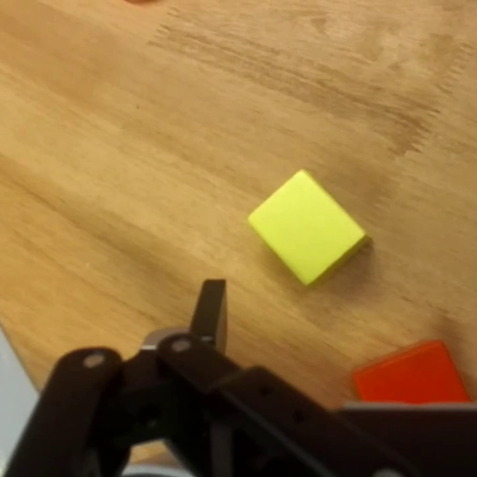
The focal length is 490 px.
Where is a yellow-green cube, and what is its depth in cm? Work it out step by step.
Position in the image: (308, 227)
Endpoints: (274, 192), (339, 263)
Size in pixels = √((339 − 274)² + (263 − 192)²) = 96 px
Actual size ≈ 3.5 cm
Depth = focal length × actual size / size in pixels = 490 × 3.5 / 96 = 17.9 cm
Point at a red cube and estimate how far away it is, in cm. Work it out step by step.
Position in the image: (411, 373)
Endpoints: (351, 375), (457, 371)
Size in pixels = √((457 − 351)² + (375 − 371)²) = 106 px
Actual size ≈ 3.6 cm
Depth = focal length × actual size / size in pixels = 490 × 3.6 / 106 = 16.6 cm
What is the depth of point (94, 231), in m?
0.216
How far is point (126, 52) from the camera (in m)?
0.232
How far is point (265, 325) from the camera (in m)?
0.197
